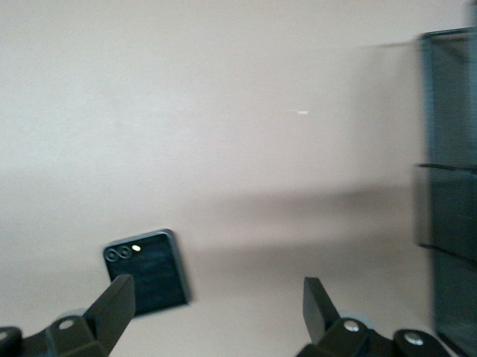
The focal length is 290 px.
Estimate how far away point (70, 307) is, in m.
0.31
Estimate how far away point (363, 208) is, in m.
0.31
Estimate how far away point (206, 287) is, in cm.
31.4
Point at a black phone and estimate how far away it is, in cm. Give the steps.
Location: (146, 271)
Edges: (136, 236), (157, 312)
Apparent size = √((157 − 136)² + (312 − 236)²) = 79 px
Real size ≈ 8.7 cm
Distance from the camera = focal length × real size / apparent size = 290 × 8.7 / 79 = 31.9 cm
